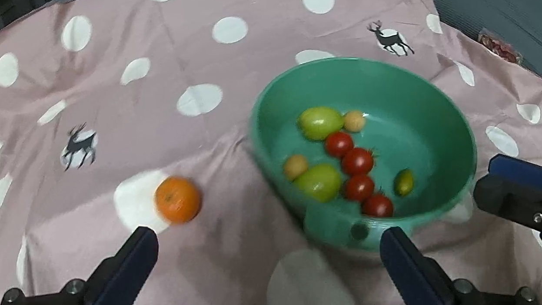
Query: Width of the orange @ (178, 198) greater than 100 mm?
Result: no
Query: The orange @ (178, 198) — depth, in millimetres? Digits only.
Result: 227
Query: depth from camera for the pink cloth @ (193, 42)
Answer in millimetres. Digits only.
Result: 467
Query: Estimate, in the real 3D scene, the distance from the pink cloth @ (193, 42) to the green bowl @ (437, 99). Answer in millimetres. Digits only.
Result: 426
